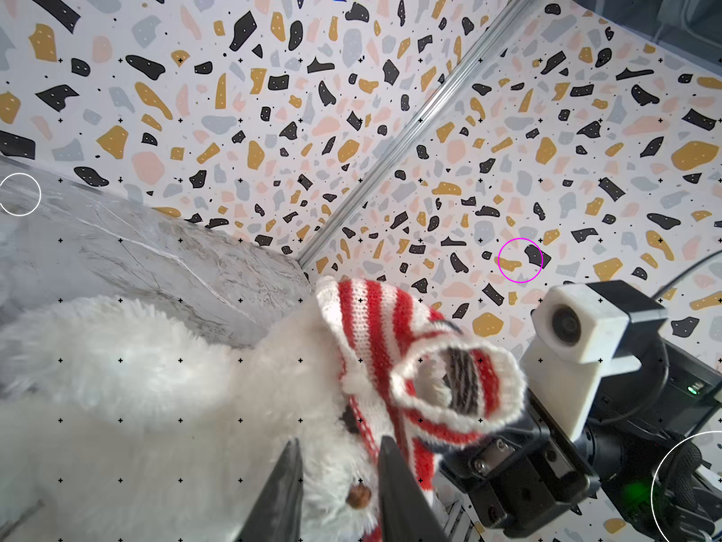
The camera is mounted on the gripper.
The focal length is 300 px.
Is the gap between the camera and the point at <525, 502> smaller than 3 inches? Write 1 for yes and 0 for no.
0
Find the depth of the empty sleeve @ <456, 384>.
About 4.7 inches
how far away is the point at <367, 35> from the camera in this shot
About 25.2 inches
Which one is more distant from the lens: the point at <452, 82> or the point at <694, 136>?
The point at <452, 82>
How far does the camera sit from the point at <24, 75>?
About 15.2 inches
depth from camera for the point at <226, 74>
About 20.9 inches
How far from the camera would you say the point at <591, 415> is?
About 9.0 inches
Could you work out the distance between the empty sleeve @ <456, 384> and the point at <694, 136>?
About 35.1 inches
